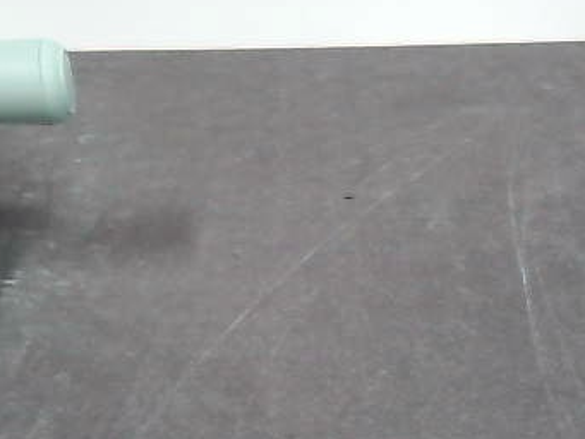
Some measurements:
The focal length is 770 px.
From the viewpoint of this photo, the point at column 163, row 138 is 53.0 cm away.
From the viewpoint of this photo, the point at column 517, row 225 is 42.7 cm away.
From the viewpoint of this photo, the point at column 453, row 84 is 62.3 cm away.
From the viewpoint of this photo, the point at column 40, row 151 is 50.8 cm away.
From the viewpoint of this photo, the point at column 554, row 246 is 40.8 cm away.
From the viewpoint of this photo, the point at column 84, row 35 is 69.4 cm away.
